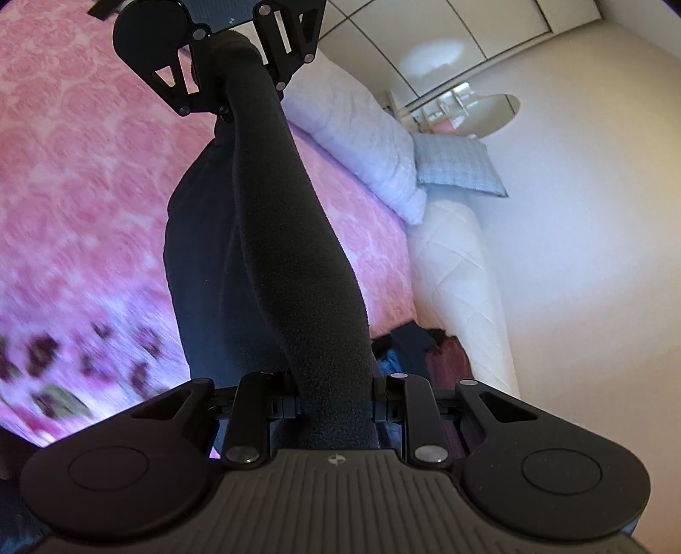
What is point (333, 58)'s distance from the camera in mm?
1819

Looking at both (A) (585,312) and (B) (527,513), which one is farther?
(A) (585,312)

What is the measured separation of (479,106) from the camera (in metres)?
1.627

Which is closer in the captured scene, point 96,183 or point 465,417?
point 465,417

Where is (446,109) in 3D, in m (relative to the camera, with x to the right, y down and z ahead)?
(0.760, -1.265, 1.806)

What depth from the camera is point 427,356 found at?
65.8cm

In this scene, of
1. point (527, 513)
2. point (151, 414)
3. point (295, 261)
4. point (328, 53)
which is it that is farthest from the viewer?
point (328, 53)

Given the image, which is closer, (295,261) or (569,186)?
(295,261)

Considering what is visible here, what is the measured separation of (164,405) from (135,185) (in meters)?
0.496

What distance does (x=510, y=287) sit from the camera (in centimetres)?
110.7

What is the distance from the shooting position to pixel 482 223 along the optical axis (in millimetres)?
1257

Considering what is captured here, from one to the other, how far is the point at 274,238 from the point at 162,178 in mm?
500

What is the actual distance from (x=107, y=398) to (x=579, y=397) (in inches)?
49.13

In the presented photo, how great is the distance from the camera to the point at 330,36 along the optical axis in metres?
1.667

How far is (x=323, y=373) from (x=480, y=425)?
1.91 inches

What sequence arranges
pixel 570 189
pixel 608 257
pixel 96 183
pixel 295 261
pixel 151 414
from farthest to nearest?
pixel 570 189, pixel 608 257, pixel 96 183, pixel 295 261, pixel 151 414

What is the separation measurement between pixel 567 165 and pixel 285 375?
1574 mm

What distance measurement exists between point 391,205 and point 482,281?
0.440m

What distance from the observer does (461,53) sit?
1715mm

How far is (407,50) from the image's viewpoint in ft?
5.721

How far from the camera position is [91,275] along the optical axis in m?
0.335

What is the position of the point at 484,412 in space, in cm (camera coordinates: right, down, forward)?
(3.9, 3.0, 7.2)

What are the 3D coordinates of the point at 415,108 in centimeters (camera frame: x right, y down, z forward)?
(58.5, -136.5, 198.3)
